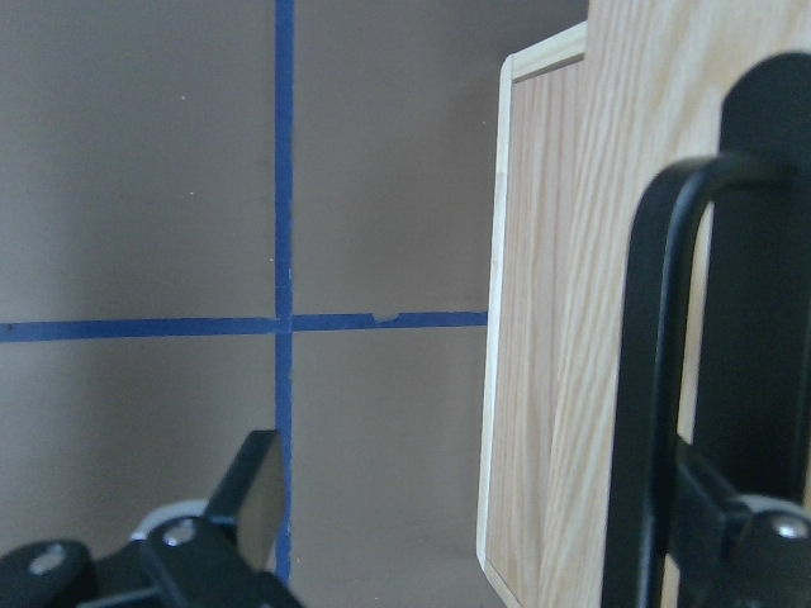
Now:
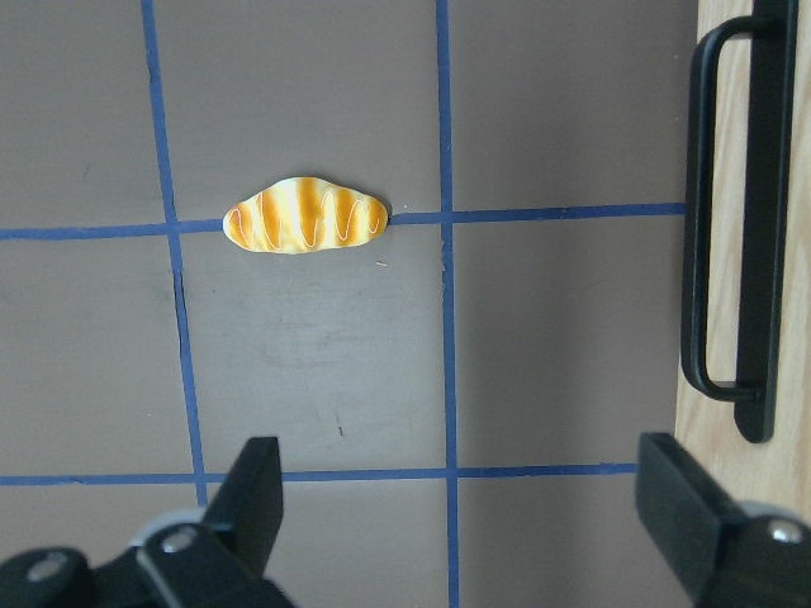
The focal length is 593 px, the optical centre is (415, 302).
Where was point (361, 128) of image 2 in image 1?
out of view
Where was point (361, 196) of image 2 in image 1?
out of view
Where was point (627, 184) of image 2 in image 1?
[119, 287]
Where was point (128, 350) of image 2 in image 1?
out of view
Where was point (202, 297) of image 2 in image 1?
out of view
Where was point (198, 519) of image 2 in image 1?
on the gripper
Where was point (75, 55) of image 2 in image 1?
out of view
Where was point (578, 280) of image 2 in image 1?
[46, 436]
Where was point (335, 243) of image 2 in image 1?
out of view
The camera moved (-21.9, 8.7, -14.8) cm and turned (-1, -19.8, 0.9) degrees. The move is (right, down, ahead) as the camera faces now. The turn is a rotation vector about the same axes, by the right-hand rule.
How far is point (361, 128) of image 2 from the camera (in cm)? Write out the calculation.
In image 1: out of view, so can't triangulate
Estimated depth ~ 49.3 cm
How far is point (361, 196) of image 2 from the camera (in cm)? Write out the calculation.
In image 1: out of view, so can't triangulate
Estimated depth ~ 48.6 cm
